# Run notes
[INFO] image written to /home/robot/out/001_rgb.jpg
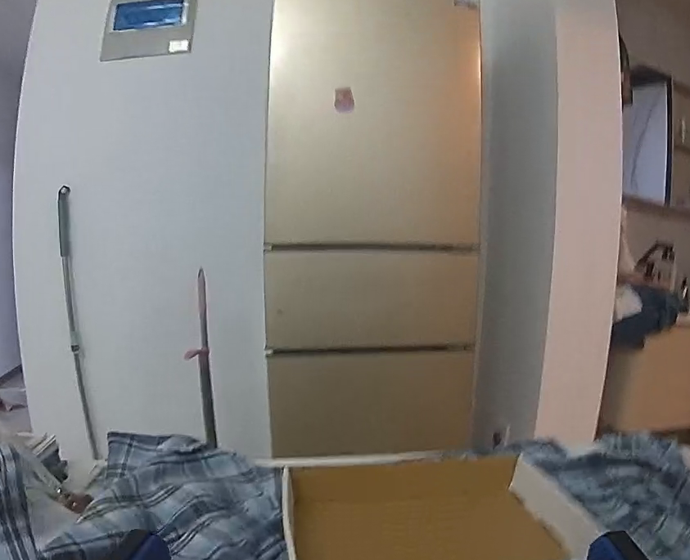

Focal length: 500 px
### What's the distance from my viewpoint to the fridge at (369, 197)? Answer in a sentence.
The estimated depth of the fridge at (369, 197) from the camera is 1.19 meters.

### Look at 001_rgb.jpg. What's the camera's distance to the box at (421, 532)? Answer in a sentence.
Measured from the camera, the box at (421, 532) is 0.40 meters away.

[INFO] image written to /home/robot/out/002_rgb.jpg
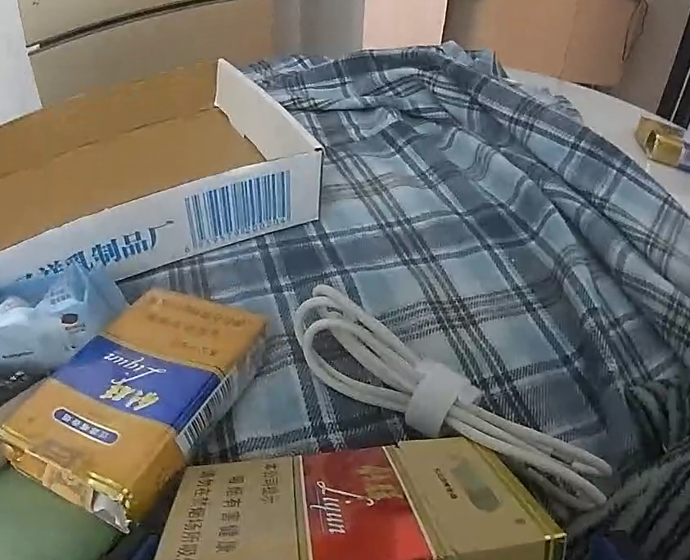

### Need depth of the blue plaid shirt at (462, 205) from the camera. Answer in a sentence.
From the lens, the blue plaid shirt at (462, 205) is about 0.27 meters away.

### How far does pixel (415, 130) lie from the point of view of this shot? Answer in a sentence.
The image puts pixel (415, 130) at a depth of 0.33 meters.

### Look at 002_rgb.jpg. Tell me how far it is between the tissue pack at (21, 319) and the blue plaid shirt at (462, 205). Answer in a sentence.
Going straight from the tissue pack at (21, 319) to the blue plaid shirt at (462, 205) covers 0.22 meters.

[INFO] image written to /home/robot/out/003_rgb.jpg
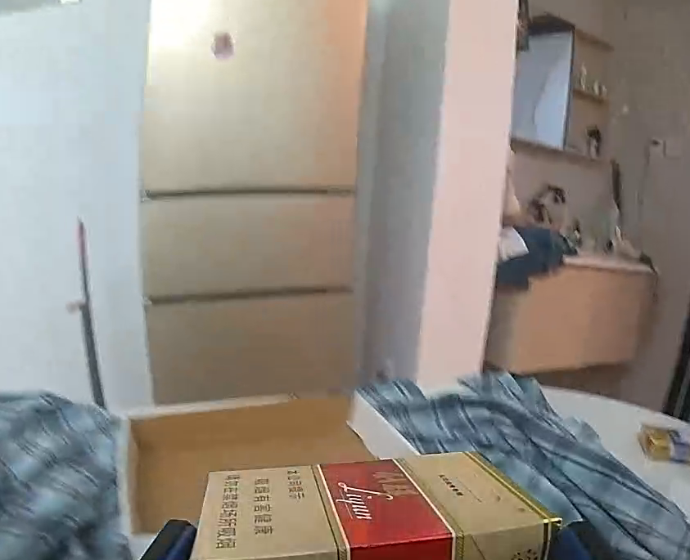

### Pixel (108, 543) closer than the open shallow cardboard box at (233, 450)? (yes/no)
yes

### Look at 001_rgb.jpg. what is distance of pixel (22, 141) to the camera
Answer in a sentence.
Pixel (22, 141) appears at a camera distance of 1.52 meters.

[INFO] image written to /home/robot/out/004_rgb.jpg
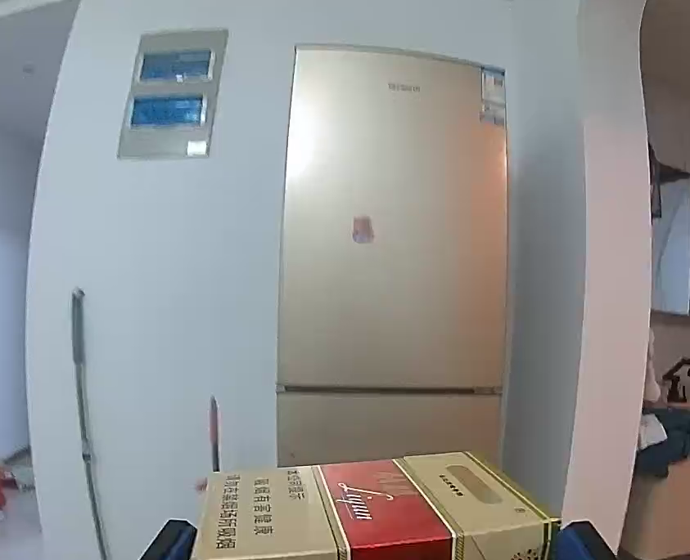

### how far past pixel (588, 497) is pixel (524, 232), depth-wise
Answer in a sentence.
The distance from the camera to pixel (524, 232) exceeds that to pixel (588, 497) by 0.44 meters.

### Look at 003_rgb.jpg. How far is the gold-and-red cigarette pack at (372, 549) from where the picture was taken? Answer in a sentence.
In camera coordinates, the gold-and-red cigarette pack at (372, 549) has a depth of 0.10 meters.

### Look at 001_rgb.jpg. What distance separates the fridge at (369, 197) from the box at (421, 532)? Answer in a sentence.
Between the fridge at (369, 197) and the box at (421, 532), the distance is 0.89 meters.

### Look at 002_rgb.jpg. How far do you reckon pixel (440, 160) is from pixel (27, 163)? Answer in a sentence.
The segment joining pixel (440, 160) and pixel (27, 163) has a length of 0.29 meters.

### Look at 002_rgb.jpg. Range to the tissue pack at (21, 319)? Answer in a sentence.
Measured from the camera, the tissue pack at (21, 319) is 0.15 meters away.

